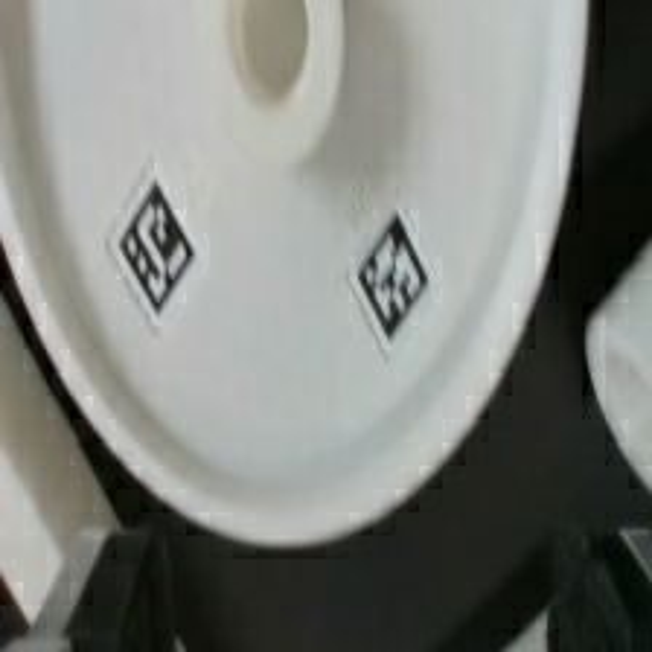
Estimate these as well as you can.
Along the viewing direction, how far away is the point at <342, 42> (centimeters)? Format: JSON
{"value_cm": 15.9}

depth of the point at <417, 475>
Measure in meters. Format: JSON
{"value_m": 0.176}

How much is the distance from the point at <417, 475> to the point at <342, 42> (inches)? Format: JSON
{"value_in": 3.7}

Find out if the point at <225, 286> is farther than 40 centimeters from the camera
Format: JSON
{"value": false}

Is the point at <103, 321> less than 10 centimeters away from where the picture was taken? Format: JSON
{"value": false}

